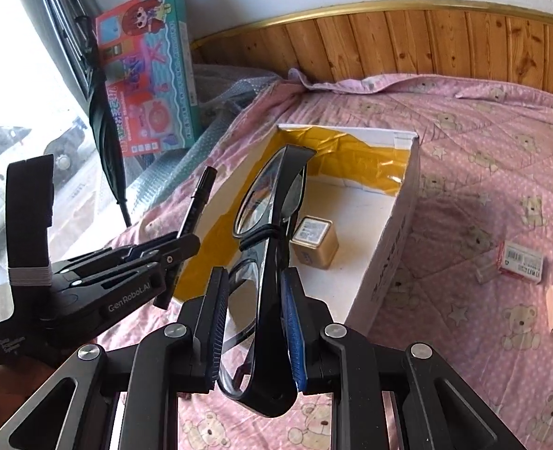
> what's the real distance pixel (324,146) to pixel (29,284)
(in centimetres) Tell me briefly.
Somewhere around 40.3 centimeters.
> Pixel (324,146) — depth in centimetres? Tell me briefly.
Its depth is about 42.0 centimeters.
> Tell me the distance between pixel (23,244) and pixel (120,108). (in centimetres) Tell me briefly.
78.0 centimeters or so.
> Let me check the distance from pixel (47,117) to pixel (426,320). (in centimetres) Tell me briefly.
About 496.0 centimeters, straight-line.
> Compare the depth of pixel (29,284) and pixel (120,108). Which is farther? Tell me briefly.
Pixel (120,108).
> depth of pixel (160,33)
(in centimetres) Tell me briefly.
Roughly 60.0 centimeters from the viewpoint.
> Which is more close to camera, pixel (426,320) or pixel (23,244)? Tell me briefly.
Pixel (23,244) is nearer.
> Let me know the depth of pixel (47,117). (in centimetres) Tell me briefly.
About 312.7 centimeters.
